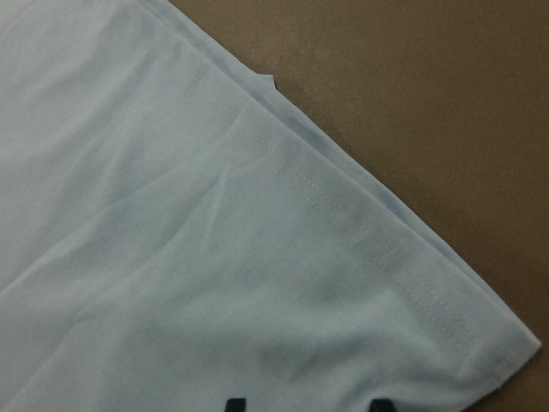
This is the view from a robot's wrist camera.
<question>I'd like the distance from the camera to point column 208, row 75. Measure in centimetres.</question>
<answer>22.4 cm</answer>
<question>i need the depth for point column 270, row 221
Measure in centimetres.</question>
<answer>18.8 cm</answer>
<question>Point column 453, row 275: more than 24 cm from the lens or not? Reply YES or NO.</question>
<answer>NO</answer>
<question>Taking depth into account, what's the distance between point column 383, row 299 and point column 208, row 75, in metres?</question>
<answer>0.152 m</answer>
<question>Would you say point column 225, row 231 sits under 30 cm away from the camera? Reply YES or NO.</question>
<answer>YES</answer>
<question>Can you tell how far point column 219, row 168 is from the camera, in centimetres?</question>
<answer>20.5 cm</answer>
